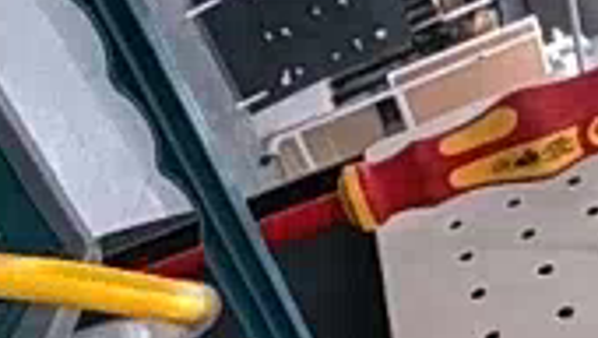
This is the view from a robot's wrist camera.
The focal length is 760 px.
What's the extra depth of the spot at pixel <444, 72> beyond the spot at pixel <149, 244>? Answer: 4.13 m
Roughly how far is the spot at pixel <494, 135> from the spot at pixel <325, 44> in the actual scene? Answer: 4.13 m
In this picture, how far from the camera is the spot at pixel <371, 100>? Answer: 4.64 m
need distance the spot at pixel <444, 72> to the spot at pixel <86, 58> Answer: 2.48 m
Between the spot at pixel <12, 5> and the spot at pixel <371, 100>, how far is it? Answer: 2.63 m
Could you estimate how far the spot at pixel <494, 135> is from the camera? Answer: 0.25 m
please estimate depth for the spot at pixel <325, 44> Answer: 4.33 m
